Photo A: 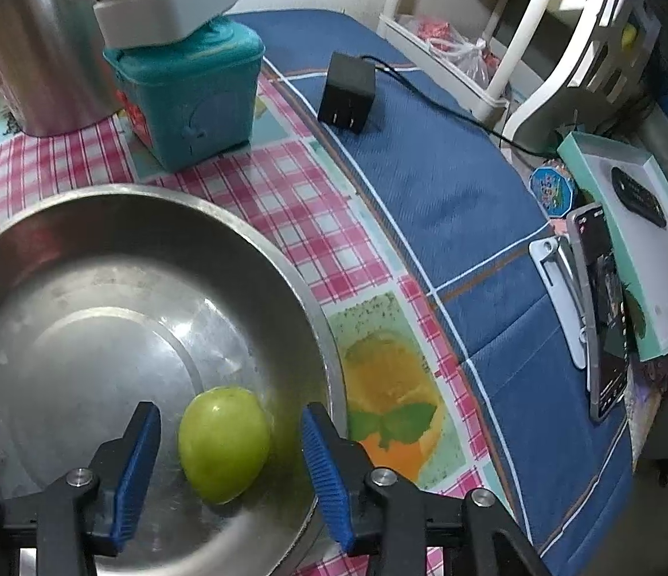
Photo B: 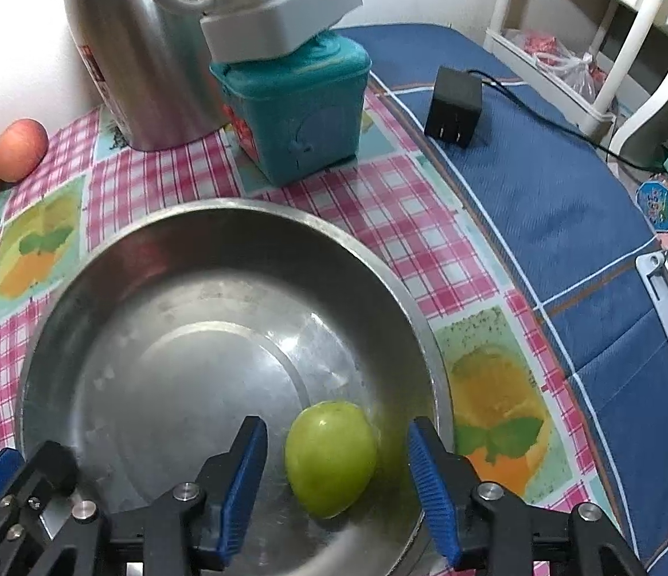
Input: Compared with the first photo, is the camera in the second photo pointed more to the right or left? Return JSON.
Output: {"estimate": "left"}
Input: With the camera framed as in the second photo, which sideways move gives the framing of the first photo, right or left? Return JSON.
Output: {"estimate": "right"}
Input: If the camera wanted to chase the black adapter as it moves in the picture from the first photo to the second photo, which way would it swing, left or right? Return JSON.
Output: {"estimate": "right"}
